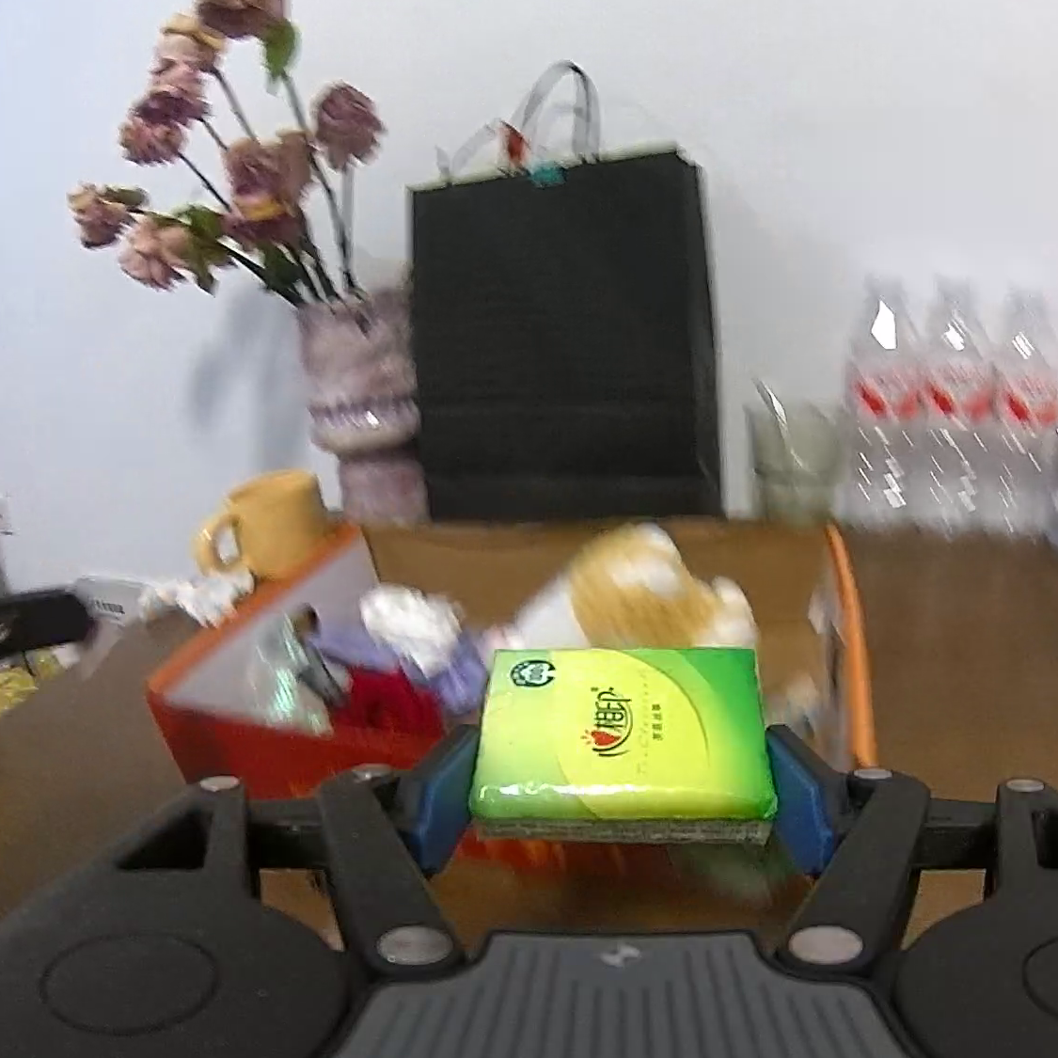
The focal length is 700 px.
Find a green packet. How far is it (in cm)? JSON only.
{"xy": [598, 743], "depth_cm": 13.0}
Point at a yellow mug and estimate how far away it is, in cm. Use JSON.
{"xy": [274, 513], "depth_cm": 58.3}
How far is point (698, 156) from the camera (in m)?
0.55
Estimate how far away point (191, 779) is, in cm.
30.8
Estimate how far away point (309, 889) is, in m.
0.26
